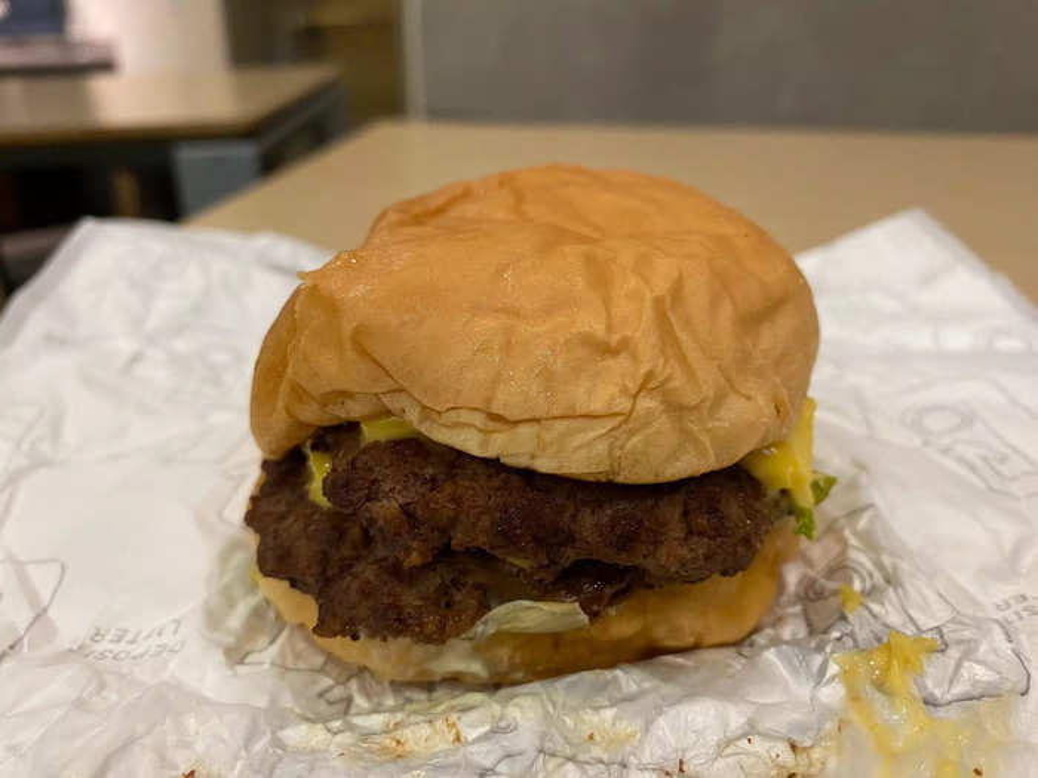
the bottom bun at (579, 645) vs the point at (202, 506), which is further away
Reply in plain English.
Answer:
The point at (202, 506) lies farther out.
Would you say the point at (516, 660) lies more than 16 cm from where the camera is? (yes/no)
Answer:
Yes.
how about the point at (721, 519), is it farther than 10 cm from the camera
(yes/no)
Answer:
Yes.
